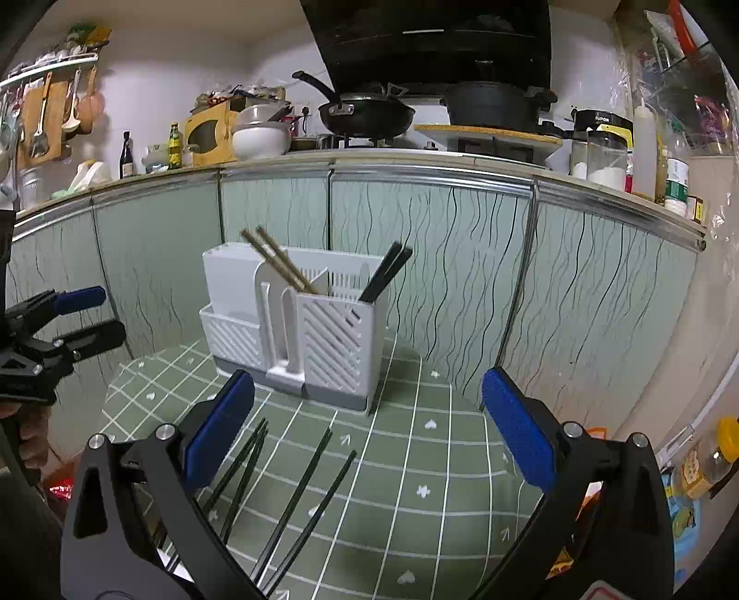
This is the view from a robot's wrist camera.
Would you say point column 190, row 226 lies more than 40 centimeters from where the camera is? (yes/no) Yes.
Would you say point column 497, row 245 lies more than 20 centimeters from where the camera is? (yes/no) Yes.
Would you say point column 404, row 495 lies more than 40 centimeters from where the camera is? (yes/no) No.
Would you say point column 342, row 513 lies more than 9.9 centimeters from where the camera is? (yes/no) Yes.
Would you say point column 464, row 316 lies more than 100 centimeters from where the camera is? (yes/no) No.
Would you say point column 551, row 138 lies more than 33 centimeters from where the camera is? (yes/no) Yes.
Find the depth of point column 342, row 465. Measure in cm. ~26.8 centimeters.
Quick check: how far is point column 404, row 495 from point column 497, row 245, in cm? ~46.1 centimeters.
